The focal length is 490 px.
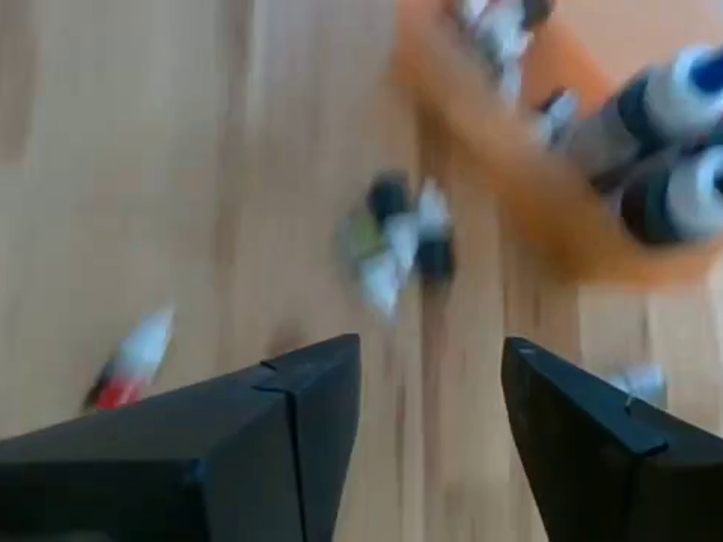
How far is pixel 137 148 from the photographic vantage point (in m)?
0.23

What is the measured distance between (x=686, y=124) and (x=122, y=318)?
0.795 feet

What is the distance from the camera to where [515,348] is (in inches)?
3.78

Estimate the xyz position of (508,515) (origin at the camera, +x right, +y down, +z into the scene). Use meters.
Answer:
(0.070, 0.116, 0.227)

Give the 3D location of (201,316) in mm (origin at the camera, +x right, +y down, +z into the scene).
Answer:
(-72, 21, 225)

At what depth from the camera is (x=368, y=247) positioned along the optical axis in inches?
8.89

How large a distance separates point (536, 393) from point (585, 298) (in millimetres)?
192

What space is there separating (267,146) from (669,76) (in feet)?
0.58

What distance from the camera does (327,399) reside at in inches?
3.06

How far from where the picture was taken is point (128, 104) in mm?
238

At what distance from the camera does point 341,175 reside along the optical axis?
248mm

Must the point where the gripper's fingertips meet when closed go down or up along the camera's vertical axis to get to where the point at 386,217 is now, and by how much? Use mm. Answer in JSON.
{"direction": "up", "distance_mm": 44}

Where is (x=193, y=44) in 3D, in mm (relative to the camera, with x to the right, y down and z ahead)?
(-83, -113, 249)

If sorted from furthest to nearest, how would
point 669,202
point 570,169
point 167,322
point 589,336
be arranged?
point 589,336
point 167,322
point 570,169
point 669,202

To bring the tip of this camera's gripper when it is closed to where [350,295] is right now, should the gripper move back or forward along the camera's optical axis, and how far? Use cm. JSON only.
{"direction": "forward", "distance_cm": 12.8}

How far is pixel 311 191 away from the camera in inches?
9.60

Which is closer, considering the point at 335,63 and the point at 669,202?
the point at 669,202

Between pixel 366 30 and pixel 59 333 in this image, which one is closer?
pixel 59 333

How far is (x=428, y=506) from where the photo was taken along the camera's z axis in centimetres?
22.3

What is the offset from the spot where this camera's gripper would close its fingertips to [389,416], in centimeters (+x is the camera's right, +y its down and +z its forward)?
(-0.4, 4.9, 12.0)

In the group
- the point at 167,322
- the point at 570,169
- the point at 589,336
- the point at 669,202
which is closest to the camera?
the point at 669,202

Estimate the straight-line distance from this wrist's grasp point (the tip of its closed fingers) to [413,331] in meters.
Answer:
0.13

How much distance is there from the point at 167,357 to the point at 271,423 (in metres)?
0.17

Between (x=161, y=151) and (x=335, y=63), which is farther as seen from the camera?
(x=335, y=63)

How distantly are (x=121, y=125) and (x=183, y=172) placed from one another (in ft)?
0.12

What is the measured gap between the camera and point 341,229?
0.24 meters

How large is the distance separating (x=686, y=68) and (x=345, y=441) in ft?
0.61
